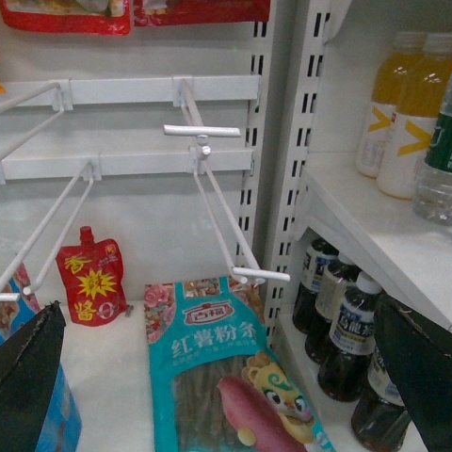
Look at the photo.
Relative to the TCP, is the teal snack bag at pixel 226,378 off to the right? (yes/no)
yes
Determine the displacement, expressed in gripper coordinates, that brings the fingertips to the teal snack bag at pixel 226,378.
0.047m to the right, 0.322m down, 0.239m forward
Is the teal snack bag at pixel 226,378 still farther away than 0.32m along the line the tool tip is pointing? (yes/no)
no
